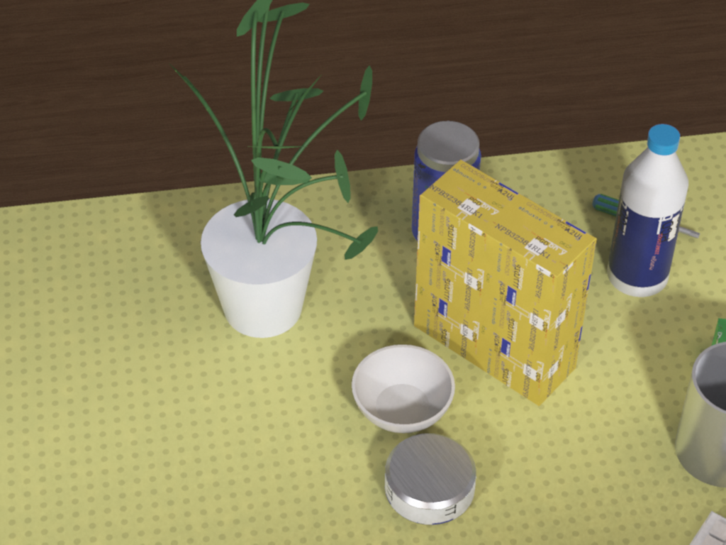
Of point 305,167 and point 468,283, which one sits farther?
point 305,167

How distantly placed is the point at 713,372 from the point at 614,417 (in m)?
0.112

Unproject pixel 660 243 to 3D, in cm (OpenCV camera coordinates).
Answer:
(29.9, -3.0, 172.7)

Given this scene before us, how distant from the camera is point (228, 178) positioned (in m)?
3.082

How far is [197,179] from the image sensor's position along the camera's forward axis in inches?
121.26

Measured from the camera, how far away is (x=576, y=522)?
5.272 feet

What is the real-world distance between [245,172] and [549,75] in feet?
2.039

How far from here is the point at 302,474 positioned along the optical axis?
5.383 ft

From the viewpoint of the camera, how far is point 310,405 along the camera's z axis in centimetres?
169.4

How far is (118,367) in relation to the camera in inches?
67.85

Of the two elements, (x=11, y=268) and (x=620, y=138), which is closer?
(x=11, y=268)

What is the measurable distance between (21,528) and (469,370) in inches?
18.26

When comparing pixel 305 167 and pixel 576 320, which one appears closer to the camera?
pixel 576 320

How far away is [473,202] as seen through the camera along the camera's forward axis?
1.607 m

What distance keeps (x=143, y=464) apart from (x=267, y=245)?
24.4cm

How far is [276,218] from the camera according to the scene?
1.718 metres

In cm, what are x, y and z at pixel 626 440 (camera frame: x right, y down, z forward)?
(25.5, 16.3, 166.9)
